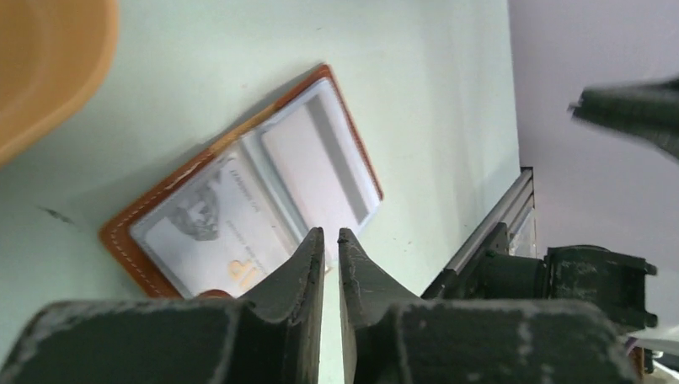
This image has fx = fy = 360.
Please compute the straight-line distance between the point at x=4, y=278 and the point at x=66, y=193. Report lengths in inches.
1.2
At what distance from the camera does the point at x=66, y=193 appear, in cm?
12.2
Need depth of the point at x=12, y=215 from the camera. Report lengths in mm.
112
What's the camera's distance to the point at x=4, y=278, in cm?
11.0
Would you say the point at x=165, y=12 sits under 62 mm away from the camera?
no
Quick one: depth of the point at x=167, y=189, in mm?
144
